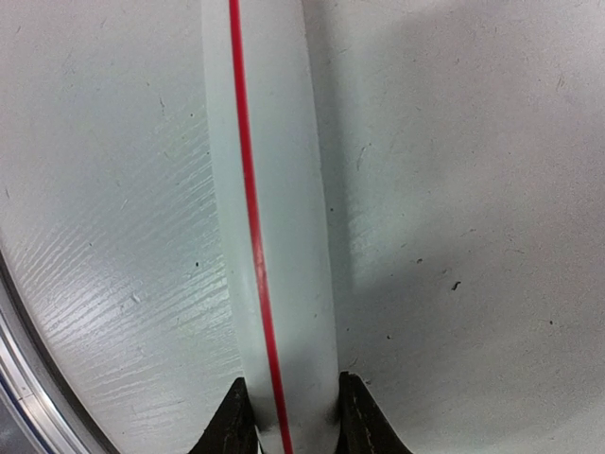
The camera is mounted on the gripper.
Lining up with the pipe located at (257,70) — what's the left/right and up/down move for the gripper? Use centimeters. left by 1.2 centimetres, up by 8.9 centimetres
